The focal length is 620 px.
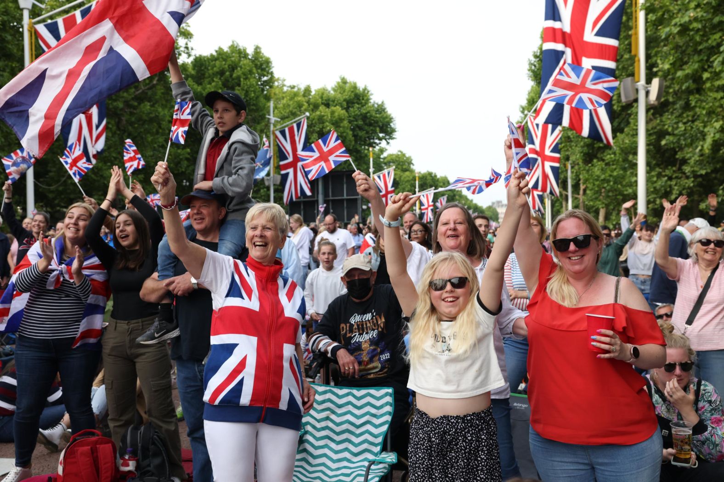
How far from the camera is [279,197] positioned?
140ft

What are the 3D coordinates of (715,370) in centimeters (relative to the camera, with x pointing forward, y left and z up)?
(525, -300, -110)

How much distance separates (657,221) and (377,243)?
21.4 m

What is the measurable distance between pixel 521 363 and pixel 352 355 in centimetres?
139

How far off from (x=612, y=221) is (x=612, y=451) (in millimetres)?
29485

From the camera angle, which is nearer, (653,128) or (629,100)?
(629,100)

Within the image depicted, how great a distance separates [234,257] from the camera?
429 cm

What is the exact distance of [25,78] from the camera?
12.8ft

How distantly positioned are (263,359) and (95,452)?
209 cm

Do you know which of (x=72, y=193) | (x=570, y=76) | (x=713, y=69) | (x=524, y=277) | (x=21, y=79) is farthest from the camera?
(x=72, y=193)

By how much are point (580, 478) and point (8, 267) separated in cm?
979

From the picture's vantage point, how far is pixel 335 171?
12422 millimetres

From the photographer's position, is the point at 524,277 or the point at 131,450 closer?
the point at 524,277

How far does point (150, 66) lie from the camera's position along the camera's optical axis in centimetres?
417

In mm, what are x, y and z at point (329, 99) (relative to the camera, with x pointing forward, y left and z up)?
(53812, 2816, 12283)

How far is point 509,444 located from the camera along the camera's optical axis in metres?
3.85

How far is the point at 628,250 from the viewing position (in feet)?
36.1

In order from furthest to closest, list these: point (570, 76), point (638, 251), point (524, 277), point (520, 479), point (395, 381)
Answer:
1. point (638, 251)
2. point (570, 76)
3. point (395, 381)
4. point (524, 277)
5. point (520, 479)

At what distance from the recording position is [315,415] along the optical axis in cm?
448

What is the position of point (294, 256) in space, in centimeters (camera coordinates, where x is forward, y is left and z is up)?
(775, 85, -19)

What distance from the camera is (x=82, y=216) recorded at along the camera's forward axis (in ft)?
16.7

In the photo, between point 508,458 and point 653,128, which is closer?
point 508,458

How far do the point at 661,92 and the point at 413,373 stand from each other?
1379 centimetres
